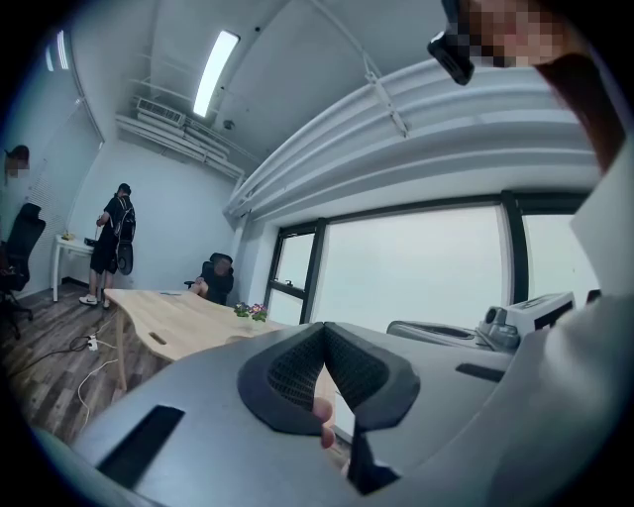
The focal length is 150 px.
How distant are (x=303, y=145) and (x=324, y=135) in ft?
0.56

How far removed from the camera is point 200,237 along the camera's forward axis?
2.28 m

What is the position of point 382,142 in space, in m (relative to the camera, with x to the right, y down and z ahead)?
(0.436, -0.759, 0.845)

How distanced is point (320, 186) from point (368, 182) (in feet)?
1.74

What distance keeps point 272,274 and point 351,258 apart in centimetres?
126.0

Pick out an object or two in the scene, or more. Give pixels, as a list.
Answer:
- table (169, 316)

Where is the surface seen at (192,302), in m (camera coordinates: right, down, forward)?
(-0.935, 0.372, 0.879)

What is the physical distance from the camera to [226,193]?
257.1 centimetres

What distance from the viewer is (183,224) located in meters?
2.05

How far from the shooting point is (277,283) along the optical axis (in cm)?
200.4

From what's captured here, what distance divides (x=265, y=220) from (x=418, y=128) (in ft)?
6.81

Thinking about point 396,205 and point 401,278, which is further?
point 396,205

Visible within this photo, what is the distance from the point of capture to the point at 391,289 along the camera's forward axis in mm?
1106

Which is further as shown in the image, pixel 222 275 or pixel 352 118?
pixel 222 275

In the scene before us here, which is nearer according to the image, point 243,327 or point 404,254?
point 243,327

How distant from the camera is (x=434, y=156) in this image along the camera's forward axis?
0.73m

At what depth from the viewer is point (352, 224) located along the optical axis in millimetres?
1511

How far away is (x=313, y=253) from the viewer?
163.2cm
